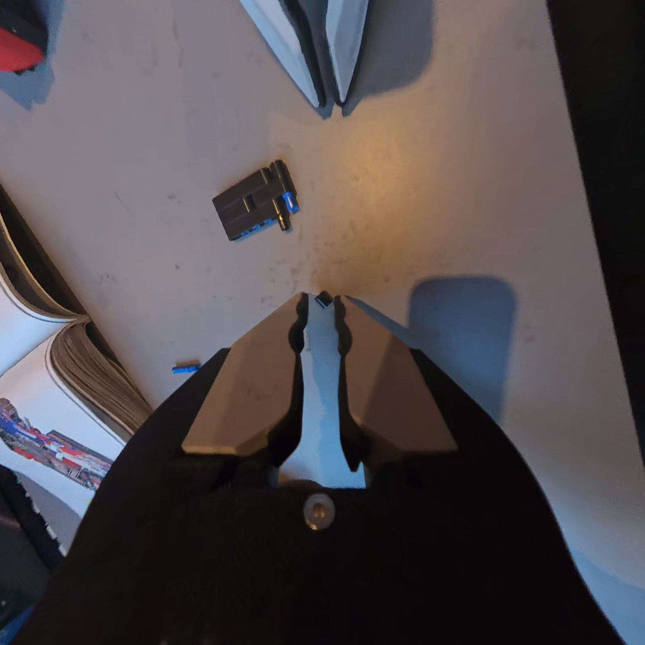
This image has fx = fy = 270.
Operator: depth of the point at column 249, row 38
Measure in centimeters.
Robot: 13
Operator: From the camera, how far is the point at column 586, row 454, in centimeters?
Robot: 14
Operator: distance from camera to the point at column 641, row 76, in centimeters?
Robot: 10
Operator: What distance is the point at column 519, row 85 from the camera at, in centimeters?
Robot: 11
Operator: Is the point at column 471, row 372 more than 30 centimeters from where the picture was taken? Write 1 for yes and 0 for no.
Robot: 0
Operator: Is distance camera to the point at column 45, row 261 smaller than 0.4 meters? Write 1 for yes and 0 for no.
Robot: 1
